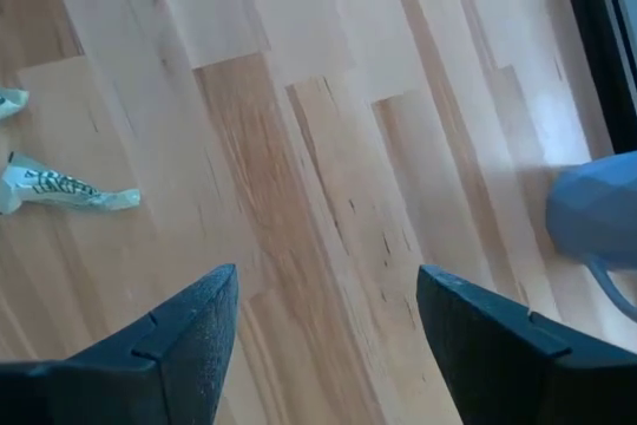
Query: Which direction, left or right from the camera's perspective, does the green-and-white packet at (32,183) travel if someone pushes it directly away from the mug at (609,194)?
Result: left
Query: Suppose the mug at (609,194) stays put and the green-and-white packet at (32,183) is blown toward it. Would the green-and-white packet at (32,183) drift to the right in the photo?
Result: yes
